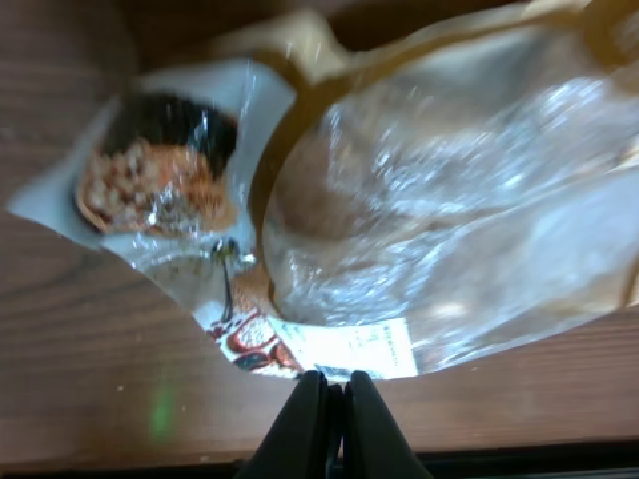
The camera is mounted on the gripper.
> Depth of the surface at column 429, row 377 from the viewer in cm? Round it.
22 centimetres.
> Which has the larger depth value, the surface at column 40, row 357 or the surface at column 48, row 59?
The surface at column 40, row 357.
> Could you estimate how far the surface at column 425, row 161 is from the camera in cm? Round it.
9 centimetres.
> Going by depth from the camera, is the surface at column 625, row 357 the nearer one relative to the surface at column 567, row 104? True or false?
False.
